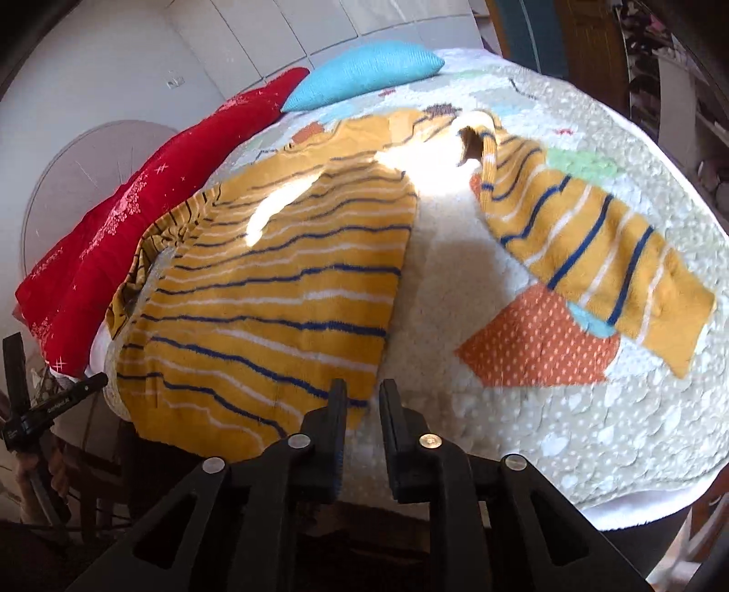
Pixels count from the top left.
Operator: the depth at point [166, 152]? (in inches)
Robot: 22.3 in
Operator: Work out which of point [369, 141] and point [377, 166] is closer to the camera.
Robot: Point [377, 166]
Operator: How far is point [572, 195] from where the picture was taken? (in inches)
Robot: 5.3 in
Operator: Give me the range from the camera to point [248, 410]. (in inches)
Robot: 7.2 in
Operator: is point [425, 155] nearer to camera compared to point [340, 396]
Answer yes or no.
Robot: No
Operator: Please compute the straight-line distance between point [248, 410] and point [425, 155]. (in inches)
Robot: 12.4 in
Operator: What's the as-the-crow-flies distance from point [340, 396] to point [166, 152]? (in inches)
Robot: 34.6 in
